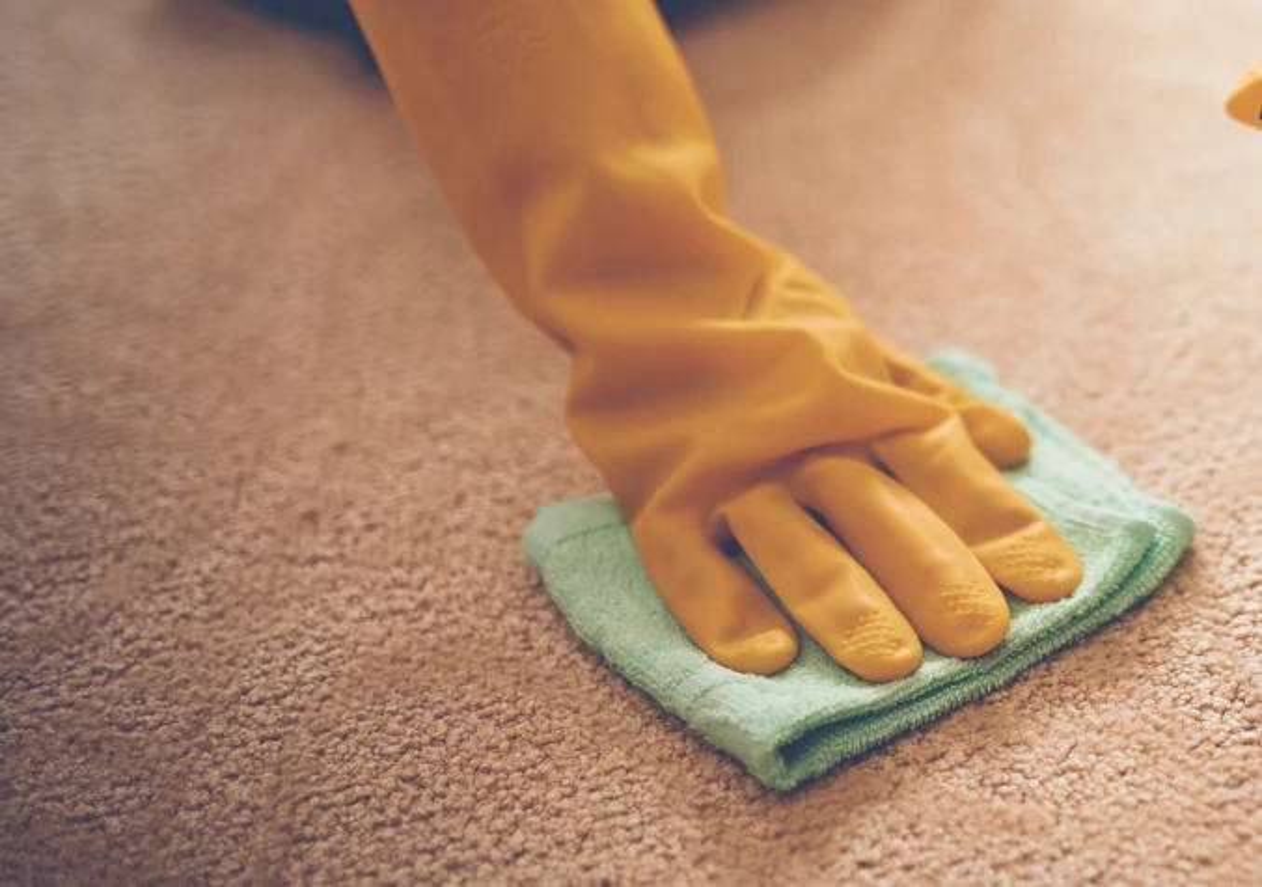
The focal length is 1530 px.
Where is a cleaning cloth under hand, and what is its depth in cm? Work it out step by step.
Location: (815, 682)
Endpoints: (614, 666), (1190, 537)
Size in the image = sqrt((1190 - 614)**2 + (666 - 537)**2) = 590 px
Actual size ~ 16.5 cm
Depth = focal length * actual size / size in the image = 1530 * 16.5 / 590 = 42.8 cm
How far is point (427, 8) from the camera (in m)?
0.43
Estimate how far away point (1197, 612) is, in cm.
42.8
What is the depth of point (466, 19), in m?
0.43
